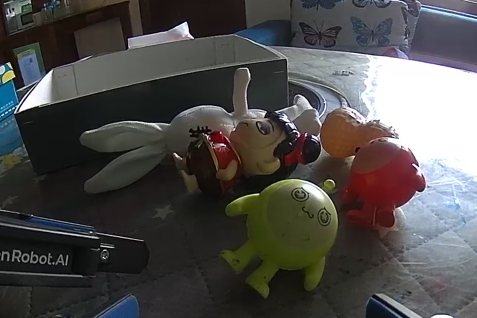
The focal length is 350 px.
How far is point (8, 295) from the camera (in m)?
0.191
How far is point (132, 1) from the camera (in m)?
2.210
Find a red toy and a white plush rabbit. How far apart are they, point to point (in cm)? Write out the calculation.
Red toy: pixel (384, 172), depth ≈ 21.3 cm
White plush rabbit: pixel (148, 143), depth ≈ 27.5 cm
Offset across the image ≈ 17.3 cm
Depth offset = 27.5 - 21.3 = 6.2 cm
Straight-line distance = √(offset across the image² + depth offset²) = √(17.3² + 6.2²) = 18.4 cm
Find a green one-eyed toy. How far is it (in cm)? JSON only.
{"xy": [293, 222], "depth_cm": 17.5}
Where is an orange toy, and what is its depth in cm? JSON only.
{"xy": [345, 130], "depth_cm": 27.6}
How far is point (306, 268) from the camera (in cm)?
18.9
